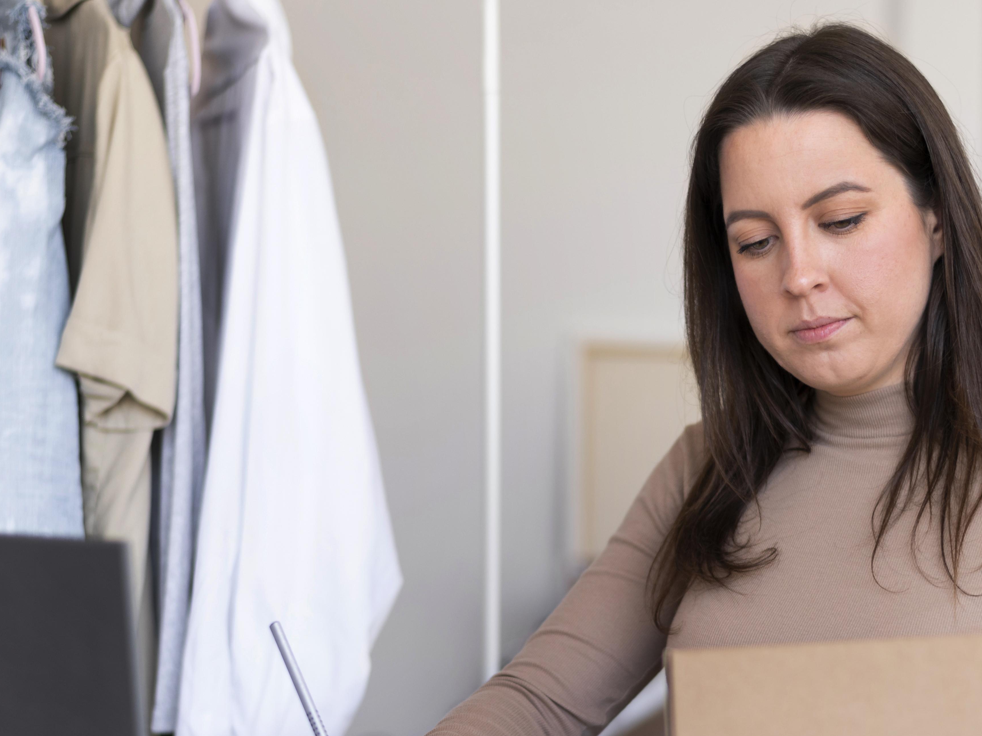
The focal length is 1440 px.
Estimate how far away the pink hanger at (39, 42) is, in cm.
151.3
